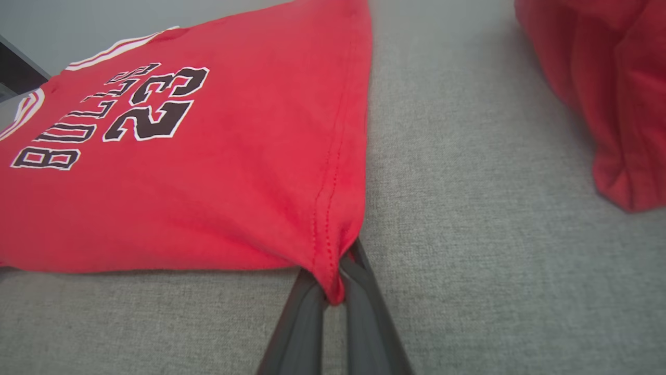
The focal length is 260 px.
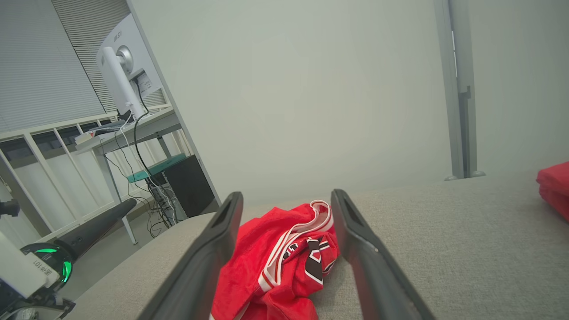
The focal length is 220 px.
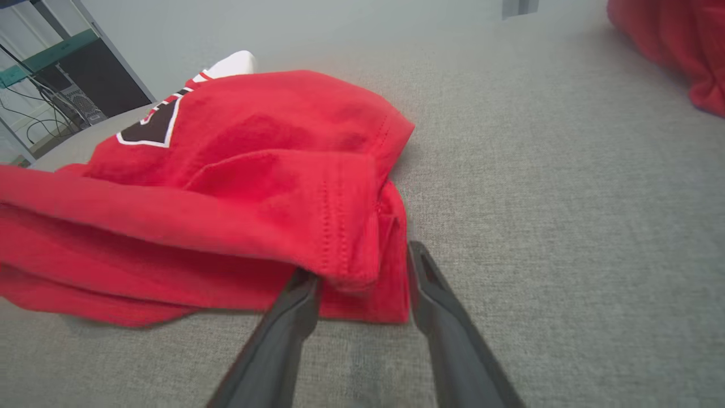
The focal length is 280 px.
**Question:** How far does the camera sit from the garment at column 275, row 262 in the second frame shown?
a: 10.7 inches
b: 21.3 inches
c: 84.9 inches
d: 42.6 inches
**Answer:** a

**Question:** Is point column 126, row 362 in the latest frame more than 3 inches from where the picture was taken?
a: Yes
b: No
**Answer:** a

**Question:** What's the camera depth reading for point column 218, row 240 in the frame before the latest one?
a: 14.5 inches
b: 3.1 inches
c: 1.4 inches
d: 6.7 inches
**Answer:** b

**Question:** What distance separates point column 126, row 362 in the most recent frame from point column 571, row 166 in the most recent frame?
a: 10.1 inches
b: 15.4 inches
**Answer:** a

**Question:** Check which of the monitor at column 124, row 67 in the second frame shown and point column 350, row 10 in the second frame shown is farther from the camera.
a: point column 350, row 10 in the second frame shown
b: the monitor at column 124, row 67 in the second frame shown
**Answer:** b

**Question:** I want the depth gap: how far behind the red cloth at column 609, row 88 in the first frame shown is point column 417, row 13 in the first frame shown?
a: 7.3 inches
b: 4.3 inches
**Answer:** b

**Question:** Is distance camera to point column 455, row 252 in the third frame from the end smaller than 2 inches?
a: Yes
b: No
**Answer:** b

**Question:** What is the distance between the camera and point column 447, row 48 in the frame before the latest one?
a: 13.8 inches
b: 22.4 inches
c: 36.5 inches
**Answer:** b

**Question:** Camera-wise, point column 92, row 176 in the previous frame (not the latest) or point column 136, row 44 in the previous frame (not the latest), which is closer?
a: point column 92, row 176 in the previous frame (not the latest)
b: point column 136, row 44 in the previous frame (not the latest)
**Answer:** b

